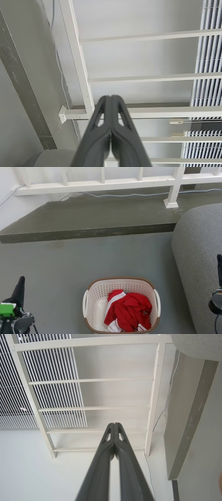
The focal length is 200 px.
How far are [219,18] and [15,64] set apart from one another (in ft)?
2.62

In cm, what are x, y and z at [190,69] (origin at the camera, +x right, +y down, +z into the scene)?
(43.3, -7.7, 107.8)

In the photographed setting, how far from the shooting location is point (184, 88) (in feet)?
3.67

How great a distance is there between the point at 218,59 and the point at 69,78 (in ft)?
2.50

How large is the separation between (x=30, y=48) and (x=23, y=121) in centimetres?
30.4

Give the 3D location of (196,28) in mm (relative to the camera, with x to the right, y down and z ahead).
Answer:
(418, -266, 962)

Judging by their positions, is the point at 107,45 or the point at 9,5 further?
the point at 107,45

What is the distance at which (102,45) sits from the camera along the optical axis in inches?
41.06

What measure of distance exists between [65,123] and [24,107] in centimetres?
31.4

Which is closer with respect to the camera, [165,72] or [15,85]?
[15,85]

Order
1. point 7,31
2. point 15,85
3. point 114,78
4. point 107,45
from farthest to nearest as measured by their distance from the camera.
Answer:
point 107,45, point 114,78, point 15,85, point 7,31

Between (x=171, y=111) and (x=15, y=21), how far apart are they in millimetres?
773

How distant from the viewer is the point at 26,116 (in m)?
0.82

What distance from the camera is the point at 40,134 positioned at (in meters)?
0.89

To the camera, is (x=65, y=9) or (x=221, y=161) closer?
(x=65, y=9)

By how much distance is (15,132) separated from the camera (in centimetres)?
73.6

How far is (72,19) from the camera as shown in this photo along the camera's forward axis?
72.5cm

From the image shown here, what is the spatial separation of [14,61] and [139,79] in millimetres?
508

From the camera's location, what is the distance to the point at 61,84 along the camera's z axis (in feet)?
3.39

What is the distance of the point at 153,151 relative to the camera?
49.07 inches

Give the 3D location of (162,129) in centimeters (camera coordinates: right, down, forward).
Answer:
(31.7, 28.4, 120.0)

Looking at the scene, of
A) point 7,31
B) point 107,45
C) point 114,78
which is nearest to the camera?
point 7,31

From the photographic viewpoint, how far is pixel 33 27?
0.78m
